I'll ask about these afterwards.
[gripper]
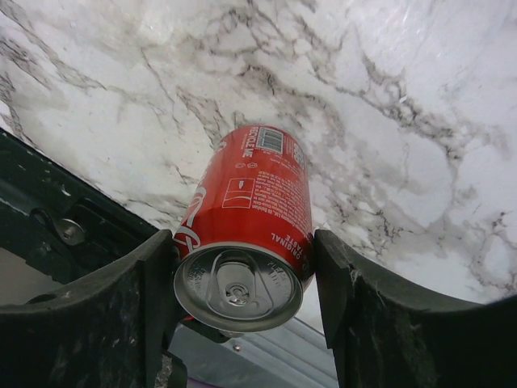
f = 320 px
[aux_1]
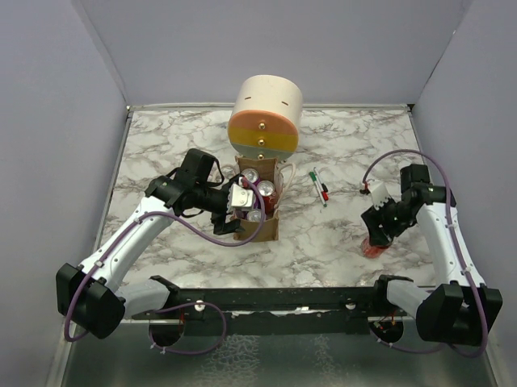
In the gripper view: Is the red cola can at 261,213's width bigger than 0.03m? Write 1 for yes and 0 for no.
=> 1
